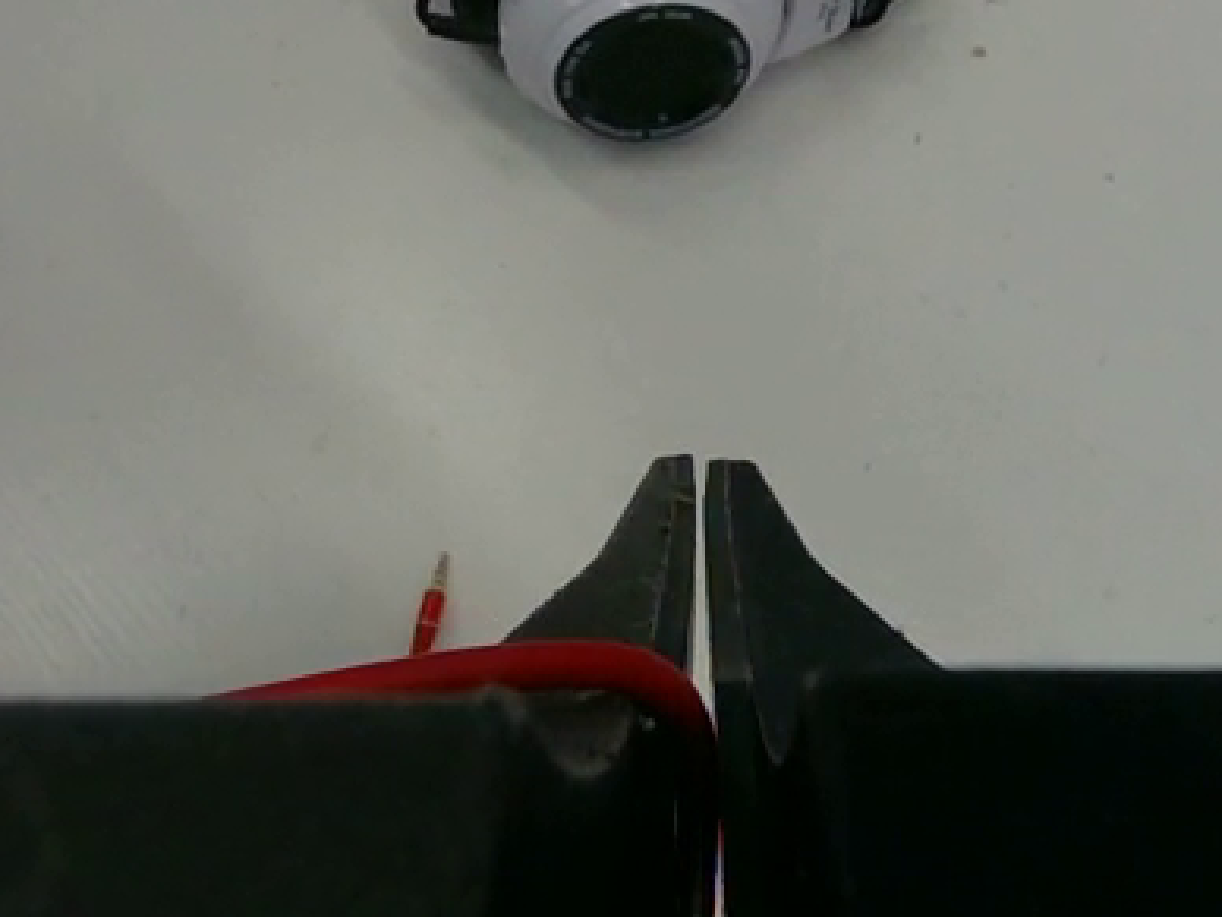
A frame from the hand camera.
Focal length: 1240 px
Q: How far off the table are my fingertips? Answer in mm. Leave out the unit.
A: 260
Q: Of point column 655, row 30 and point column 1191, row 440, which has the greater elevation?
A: point column 655, row 30
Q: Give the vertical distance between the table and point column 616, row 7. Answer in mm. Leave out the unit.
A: 83
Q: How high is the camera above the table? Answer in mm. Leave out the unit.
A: 406
